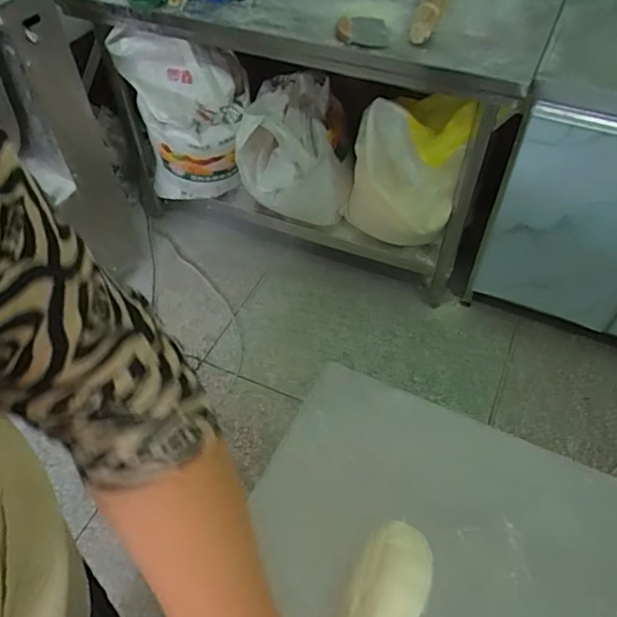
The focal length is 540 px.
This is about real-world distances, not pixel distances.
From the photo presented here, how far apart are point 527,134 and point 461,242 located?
39.6 centimetres

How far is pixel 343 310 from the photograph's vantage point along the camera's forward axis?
1676mm

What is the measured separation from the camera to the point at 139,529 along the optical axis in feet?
1.031

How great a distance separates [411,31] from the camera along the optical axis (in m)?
1.135

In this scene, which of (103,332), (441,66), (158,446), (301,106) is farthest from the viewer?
(301,106)

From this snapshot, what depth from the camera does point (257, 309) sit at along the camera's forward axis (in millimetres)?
1662

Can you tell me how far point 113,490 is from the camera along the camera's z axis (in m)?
0.305

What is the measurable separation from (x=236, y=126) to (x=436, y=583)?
1.206m

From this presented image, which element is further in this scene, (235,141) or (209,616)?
(235,141)

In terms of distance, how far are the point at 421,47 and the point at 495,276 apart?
0.679 metres

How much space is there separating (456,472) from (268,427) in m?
0.891

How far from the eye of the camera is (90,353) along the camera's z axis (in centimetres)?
26.0

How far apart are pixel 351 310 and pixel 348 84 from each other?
0.657 metres

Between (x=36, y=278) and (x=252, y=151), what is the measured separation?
1.257m

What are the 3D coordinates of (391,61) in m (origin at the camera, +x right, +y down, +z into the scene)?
(0.170, -0.504, 1.106)

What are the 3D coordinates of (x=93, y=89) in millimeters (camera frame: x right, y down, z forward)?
(-658, -673, 1662)

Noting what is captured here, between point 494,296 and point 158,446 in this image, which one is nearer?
point 158,446

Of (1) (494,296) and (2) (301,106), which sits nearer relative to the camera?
(2) (301,106)

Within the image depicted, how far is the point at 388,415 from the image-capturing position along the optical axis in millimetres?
565

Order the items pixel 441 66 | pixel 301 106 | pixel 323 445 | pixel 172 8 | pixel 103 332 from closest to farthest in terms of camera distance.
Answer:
1. pixel 103 332
2. pixel 323 445
3. pixel 441 66
4. pixel 172 8
5. pixel 301 106

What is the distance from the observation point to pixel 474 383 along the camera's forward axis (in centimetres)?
148.4

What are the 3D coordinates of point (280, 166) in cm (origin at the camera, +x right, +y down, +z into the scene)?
(-7.3, -37.2, 141.7)

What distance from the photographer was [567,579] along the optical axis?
482mm
